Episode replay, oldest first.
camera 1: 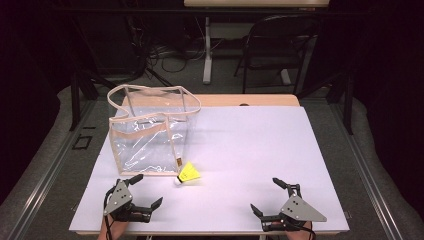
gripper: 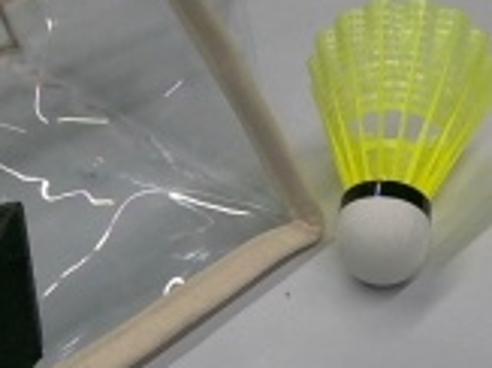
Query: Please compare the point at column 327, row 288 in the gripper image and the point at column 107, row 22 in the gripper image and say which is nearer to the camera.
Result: point at column 327, row 288 in the gripper image
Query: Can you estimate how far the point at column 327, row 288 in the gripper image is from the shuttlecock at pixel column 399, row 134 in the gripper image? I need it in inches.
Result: 2.0
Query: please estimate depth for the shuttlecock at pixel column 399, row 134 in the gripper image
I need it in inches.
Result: 7.5
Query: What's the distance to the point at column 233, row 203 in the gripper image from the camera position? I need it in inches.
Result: 9.0
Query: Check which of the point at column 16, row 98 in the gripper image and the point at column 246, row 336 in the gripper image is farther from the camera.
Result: point at column 16, row 98 in the gripper image
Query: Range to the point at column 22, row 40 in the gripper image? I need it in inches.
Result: 14.9
